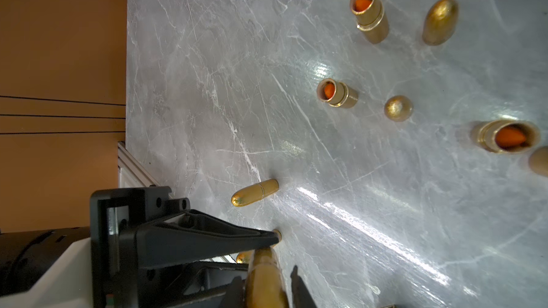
| fingers to the bullet-shaped gold cap at (254, 193) forward along the gripper's axis | 13.6 cm. |
| the bullet-shaped gold cap at (254, 193) offset left or right of the jaws | Left by 1.7 cm. |
